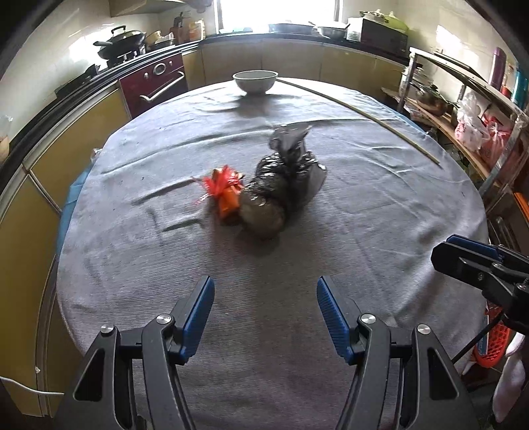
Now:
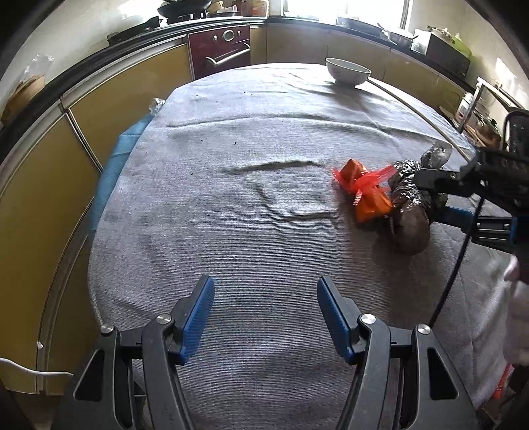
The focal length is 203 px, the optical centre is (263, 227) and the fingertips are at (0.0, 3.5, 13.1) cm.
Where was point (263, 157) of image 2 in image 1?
[159, 185]
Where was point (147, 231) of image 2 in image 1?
[87, 255]
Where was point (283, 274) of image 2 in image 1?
[162, 270]
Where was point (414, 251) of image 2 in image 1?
[267, 234]
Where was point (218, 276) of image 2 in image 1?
[124, 277]
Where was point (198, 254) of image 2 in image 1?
[114, 264]
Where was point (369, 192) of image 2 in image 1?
[224, 192]
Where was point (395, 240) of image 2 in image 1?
[250, 229]
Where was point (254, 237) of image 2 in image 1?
[145, 247]
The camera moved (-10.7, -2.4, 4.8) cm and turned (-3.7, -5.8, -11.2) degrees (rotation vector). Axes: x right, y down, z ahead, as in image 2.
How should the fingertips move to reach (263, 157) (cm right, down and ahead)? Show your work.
Match in image 1: (159, 185)
Lens distortion: too large to triangulate
Estimated depth ≈ 22.0 cm
Right of the camera ≈ -0.1 cm
Down from the camera ≈ -7.9 cm
From the fingertips = (right, down, depth) - fingertips = (-0.1, -7.9, 22.0) - (0.0, 3.5, 13.1) = (-0.1, -11.4, 8.9) cm
Between the fingers? no
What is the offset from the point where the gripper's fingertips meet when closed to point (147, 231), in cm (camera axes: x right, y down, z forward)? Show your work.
Match in image 1: (87, 255)
Lens distortion: too large to triangulate
Estimated depth ≈ 16.8 cm
Right of the camera ≈ -10.9 cm
Down from the camera ≈ 0.4 cm
From the fingertips = (right, down, depth) - fingertips = (-10.9, 0.4, 16.8) - (0.0, 3.5, 13.1) = (-10.9, -3.1, 3.7) cm
Between the fingers? no
